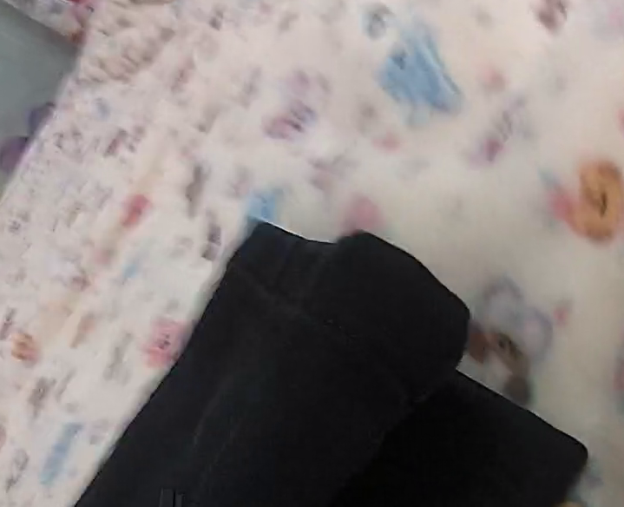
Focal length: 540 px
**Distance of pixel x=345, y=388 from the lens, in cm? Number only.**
11.0

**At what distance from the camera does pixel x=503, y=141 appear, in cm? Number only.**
17.8

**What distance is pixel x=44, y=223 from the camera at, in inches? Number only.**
26.5

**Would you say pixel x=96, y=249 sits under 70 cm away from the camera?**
yes

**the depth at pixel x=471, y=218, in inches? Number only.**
6.7

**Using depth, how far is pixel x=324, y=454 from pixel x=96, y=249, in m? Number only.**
0.366

